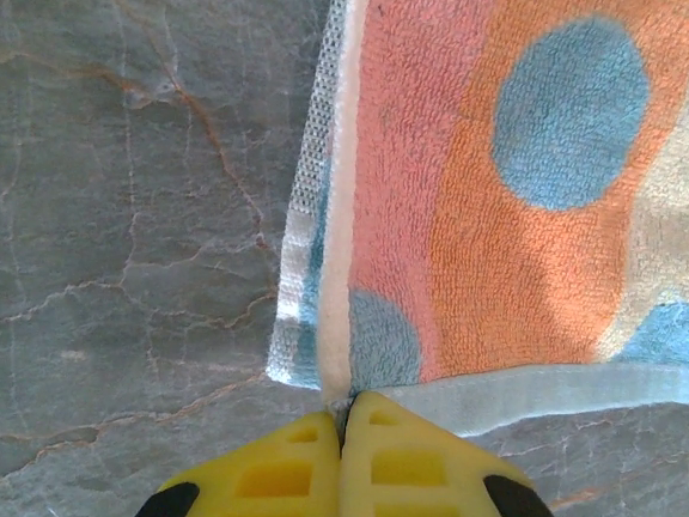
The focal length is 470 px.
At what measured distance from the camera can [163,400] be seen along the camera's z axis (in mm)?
111

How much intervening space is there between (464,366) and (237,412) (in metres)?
0.061

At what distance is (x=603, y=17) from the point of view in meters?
0.111

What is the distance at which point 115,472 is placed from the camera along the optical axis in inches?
4.45

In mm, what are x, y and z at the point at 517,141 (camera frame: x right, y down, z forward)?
(42, -28, 114)

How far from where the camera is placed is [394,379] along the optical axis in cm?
11.8

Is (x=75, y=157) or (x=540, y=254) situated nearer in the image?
(x=75, y=157)

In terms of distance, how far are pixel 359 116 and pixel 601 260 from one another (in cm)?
8.2

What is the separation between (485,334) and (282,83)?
82mm

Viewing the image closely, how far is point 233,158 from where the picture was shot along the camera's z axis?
0.099 m

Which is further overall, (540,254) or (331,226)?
(540,254)

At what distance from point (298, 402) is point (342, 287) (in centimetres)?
3.7

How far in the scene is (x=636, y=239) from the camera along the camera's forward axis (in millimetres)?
134

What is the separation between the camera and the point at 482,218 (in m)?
0.118

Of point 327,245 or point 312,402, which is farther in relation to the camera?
point 312,402

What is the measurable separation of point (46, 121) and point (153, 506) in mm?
71

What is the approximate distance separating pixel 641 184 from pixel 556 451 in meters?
0.093

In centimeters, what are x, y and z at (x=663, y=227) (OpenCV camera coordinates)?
(9.2, -0.9, 13.6)

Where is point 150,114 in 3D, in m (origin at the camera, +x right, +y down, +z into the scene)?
(-0.038, -0.029, 0.092)

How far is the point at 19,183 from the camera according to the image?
88 mm

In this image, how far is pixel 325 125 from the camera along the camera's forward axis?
0.100 m
